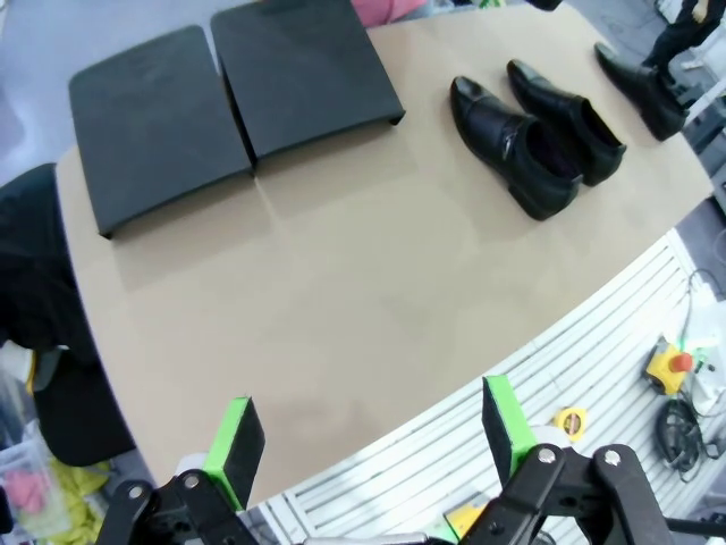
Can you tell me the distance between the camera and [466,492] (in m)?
0.594

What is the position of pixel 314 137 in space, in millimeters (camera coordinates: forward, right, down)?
(507, -63, -182)

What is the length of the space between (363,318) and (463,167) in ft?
0.909

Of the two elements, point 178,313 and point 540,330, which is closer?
point 178,313

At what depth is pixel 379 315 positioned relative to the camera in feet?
1.692

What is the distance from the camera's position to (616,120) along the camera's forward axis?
27.01 inches

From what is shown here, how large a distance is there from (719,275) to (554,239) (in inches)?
83.27

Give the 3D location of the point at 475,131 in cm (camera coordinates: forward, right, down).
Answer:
(57.7, 16.8, -22.3)

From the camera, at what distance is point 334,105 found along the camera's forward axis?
514 millimetres

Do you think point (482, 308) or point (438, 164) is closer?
point (482, 308)

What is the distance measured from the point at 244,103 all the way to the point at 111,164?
0.189 metres

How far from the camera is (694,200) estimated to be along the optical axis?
2.181 ft

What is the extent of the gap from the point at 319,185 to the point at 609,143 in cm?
46.2

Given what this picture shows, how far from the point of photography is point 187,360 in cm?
46.9

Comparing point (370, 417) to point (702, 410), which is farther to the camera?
point (702, 410)

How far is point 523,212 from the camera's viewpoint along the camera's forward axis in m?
0.587

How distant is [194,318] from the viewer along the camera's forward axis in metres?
0.484

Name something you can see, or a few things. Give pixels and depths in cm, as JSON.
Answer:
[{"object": "red push-button", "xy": [685, 362], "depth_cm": 59.4}]
